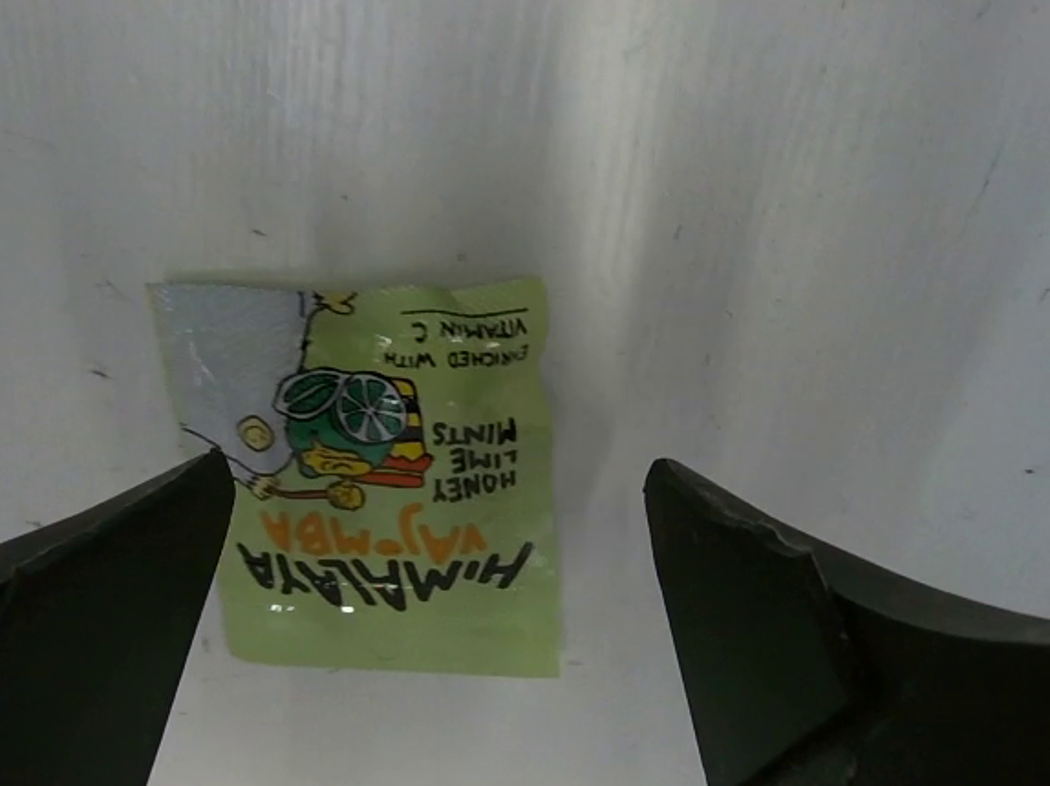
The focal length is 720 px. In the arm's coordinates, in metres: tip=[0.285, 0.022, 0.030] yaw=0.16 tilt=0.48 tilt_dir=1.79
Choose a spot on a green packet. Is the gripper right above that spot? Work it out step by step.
Green packet: pixel (377, 417)
Where the gripper would land: (439, 434)
Offset right in the image: about -0.014 m
Offset up in the image: about 0.004 m
Image right, in the arm's axes = (cos(yaw), sin(yaw)) = (cos(0.16), sin(0.16)) = (0.987, 0.159)
Image up, in the arm's axes = (-sin(yaw), cos(yaw)) = (-0.159, 0.987)
Move = offset right * image right + offset up * image up = -0.014 * (0.987, 0.159) + 0.004 * (-0.159, 0.987) = (-0.014, 0.002) m
New position = tip + move = (0.285, 0.022) + (-0.014, 0.002) = (0.271, 0.024) m
Distance to move = sqrt((-0.014)^2 + 0.002^2) = 0.014 m
Lined up (within 0.02 m)? 0.014 < 0.02, so yes
